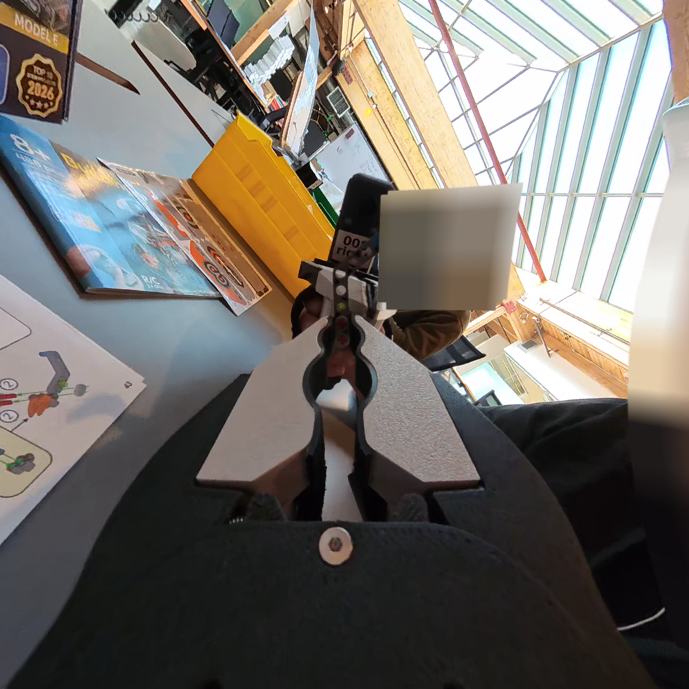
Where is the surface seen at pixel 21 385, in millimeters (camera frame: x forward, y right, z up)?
(115, -128, -16)

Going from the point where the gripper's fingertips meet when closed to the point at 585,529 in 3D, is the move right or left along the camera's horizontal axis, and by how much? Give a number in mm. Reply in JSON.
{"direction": "right", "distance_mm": 239}

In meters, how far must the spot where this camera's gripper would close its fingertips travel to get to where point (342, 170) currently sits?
3.897

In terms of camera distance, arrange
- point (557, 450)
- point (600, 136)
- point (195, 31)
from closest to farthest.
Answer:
point (557, 450) < point (195, 31) < point (600, 136)

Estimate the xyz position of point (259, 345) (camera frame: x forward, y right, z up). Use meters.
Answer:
(0.293, -0.086, -0.001)

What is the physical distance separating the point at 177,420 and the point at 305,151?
5062 mm

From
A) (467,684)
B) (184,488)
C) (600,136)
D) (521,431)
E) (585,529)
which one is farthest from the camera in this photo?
(600,136)

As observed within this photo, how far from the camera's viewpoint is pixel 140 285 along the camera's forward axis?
0.194 meters

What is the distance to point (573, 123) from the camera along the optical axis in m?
4.939

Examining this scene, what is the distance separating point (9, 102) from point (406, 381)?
0.821ft

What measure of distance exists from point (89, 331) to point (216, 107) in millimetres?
1079

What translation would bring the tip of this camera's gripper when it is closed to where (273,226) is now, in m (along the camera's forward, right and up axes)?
(0.259, -0.100, 0.154)

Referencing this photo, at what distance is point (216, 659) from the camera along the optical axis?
0.039m

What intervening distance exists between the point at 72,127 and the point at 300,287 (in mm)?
282

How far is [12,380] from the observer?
113 millimetres

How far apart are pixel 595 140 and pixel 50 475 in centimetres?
705.7

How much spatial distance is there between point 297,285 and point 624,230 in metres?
6.674

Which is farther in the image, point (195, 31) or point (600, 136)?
point (600, 136)

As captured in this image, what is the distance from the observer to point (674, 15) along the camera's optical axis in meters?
1.615

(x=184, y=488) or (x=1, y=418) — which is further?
(x=1, y=418)

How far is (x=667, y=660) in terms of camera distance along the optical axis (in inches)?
8.10

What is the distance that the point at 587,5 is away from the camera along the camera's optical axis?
3859 mm

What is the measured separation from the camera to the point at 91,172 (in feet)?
0.714

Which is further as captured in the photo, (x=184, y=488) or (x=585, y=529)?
(x=585, y=529)

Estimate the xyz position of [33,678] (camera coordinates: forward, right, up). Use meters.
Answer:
(0.040, -0.043, -0.047)

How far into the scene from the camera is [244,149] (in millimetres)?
366

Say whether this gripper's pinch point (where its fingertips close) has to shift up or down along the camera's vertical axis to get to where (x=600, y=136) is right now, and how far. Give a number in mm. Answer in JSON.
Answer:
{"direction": "up", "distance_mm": 3307}
